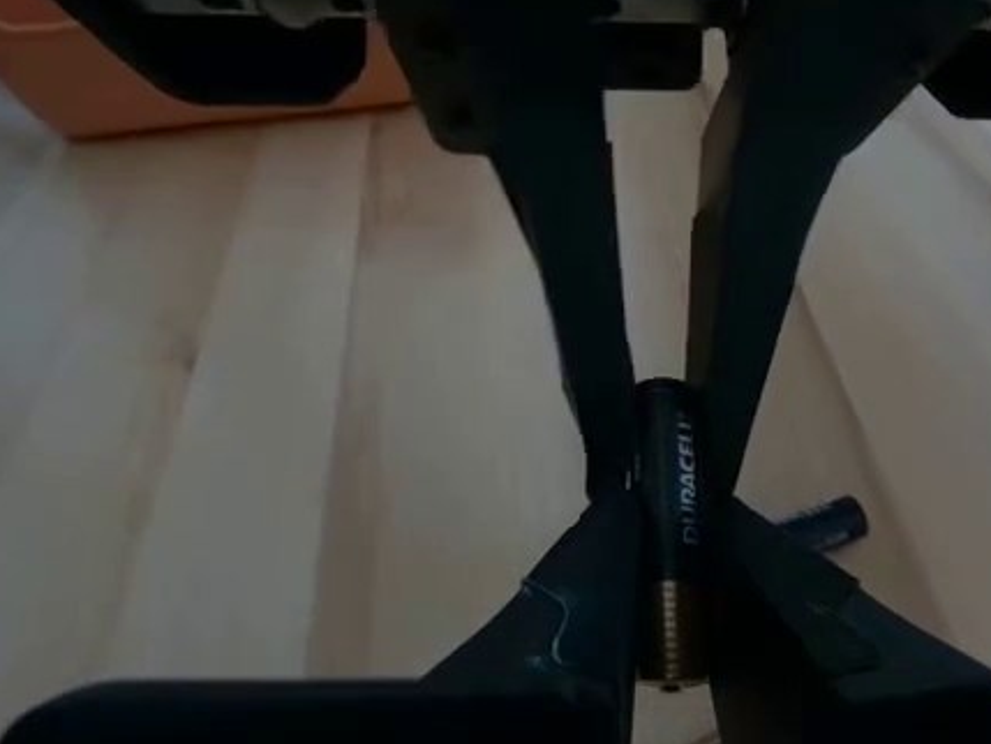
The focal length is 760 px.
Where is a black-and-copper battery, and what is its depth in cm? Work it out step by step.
Location: (668, 437)
Edge pixels: (669, 380), (669, 689)
Apparent span = 689 - 380 = 309 px
Physical span ~ 4.2 cm
Distance = focal length * physical span / apparent span = 760 * 4.2 / 309 = 10.3 cm
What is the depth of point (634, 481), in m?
0.107
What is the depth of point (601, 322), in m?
0.107
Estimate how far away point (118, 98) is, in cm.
29.5
